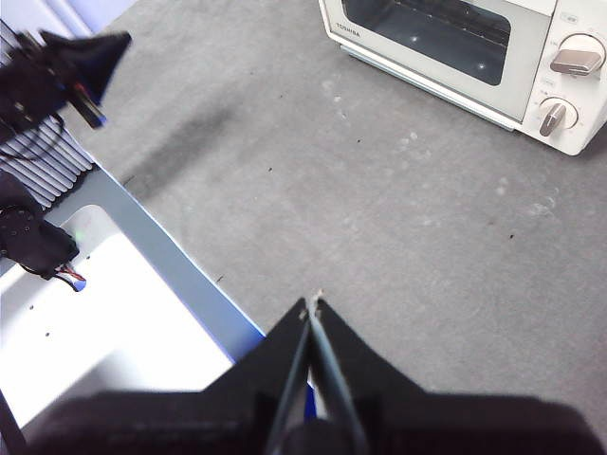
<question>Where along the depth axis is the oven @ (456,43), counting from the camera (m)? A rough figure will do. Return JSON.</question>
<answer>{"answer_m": 0.46}</answer>
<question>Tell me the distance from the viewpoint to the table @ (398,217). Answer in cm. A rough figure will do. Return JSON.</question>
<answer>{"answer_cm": 49}</answer>
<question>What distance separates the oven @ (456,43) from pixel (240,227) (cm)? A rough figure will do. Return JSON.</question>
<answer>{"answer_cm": 32}</answer>
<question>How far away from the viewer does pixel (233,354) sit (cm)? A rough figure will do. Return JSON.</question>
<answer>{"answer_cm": 47}</answer>
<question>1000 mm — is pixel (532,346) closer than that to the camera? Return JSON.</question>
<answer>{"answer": true}</answer>
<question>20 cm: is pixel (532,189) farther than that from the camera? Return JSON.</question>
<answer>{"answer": true}</answer>
